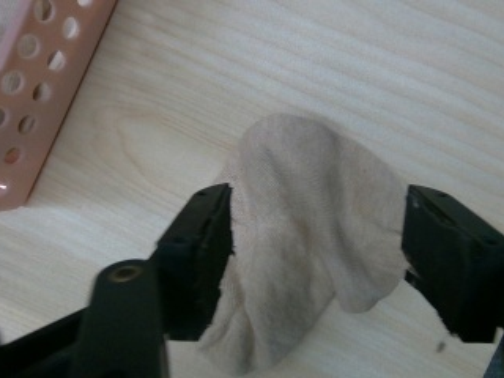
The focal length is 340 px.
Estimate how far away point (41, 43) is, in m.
0.131
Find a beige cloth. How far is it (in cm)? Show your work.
Location: (318, 194)
Opposite edges: (298, 342), (323, 124)
Apparent size = √((323 - 298)² + (342 - 124)²) = 219 px
True size ≈ 10.7 cm
Depth = focal length · true size / apparent size = 340 · 10.7 / 219 = 16.6 cm
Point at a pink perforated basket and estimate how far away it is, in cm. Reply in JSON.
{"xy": [13, 100], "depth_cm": 13.1}
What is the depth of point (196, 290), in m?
0.073
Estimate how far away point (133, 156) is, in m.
0.167
